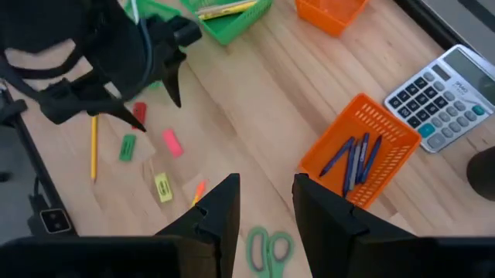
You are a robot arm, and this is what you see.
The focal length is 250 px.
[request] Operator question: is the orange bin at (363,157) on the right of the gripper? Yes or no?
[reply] yes
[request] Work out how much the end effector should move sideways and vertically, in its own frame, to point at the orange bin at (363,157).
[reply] right by 183 millimeters, down by 115 millimeters
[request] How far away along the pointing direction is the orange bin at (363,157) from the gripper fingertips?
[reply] 279 millimeters
